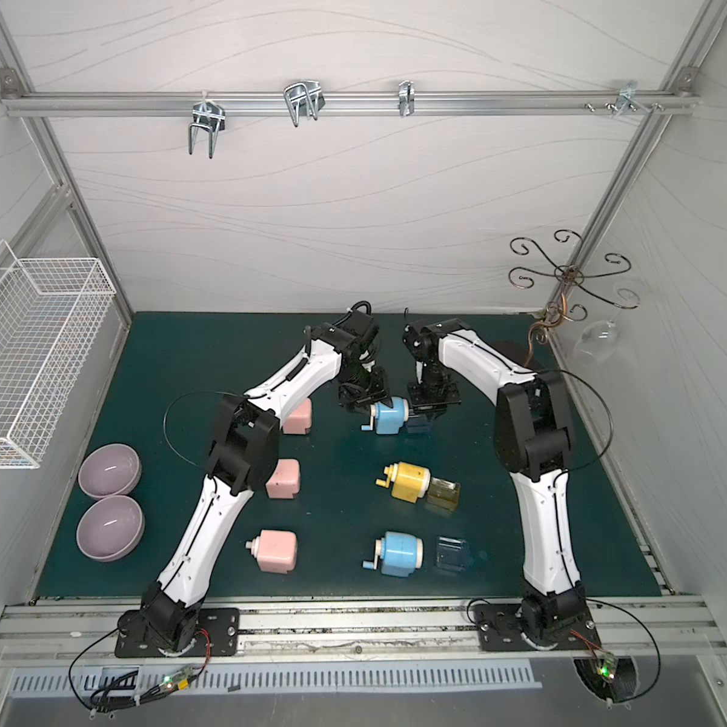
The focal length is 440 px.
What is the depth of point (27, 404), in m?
0.58
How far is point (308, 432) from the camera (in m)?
0.99
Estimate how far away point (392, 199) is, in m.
0.99
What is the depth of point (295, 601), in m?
0.79
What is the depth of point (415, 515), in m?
0.89
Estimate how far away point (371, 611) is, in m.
0.78
